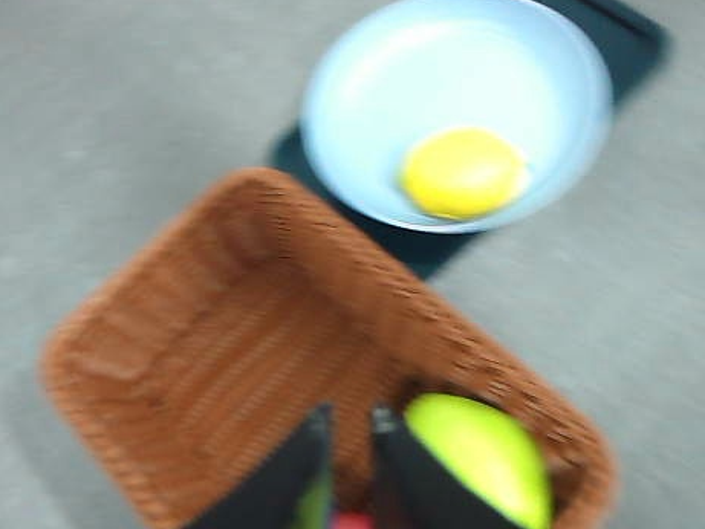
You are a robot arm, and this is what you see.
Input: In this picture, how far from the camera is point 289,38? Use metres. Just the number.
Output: 0.586
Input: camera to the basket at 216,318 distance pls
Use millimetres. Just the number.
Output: 472
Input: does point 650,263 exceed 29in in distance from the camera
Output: No.
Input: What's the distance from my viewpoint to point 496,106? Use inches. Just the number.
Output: 19.9
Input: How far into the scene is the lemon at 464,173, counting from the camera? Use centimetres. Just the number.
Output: 42.7
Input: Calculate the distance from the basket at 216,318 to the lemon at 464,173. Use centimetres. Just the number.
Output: 19.1
